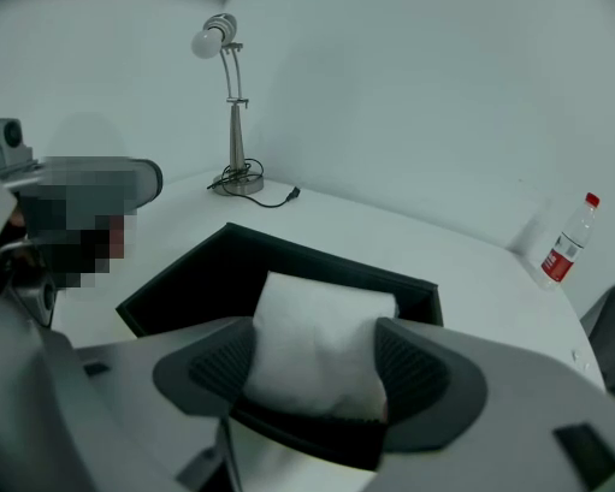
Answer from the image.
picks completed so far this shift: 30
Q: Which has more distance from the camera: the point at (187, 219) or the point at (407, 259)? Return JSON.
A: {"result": "point at (187, 219)"}
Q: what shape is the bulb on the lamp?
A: The lamp's bulb is round, like a globe.
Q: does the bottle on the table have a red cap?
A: yes, it does
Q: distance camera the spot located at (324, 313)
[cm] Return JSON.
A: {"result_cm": 9.6}
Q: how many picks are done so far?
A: 30 picks
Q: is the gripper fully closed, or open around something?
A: open, around a white item
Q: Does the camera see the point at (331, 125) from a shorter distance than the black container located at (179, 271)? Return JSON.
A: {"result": false}
